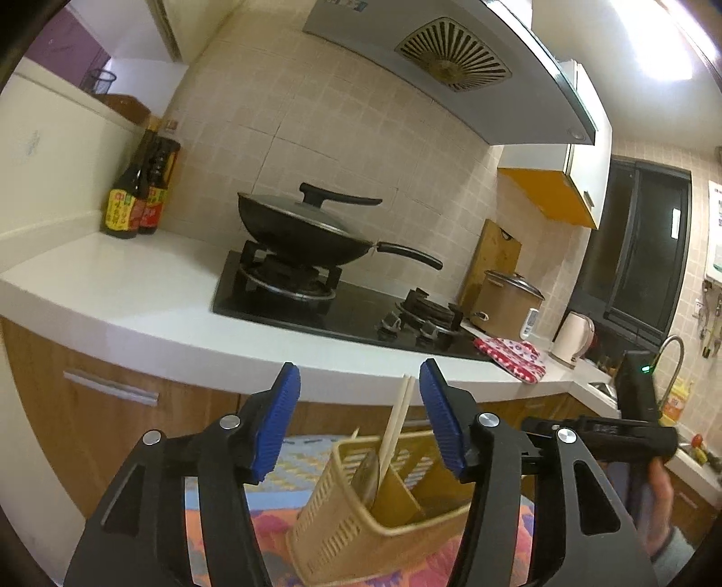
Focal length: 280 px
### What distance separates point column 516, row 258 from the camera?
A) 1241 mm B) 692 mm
A) 1241 mm

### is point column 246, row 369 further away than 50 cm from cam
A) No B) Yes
A) No

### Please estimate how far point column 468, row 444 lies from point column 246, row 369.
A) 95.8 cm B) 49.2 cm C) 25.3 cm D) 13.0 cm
C) 25.3 cm

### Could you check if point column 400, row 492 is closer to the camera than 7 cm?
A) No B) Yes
A) No

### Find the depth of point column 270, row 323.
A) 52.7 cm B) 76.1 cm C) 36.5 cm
C) 36.5 cm

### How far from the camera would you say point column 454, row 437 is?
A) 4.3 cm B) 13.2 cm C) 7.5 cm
C) 7.5 cm

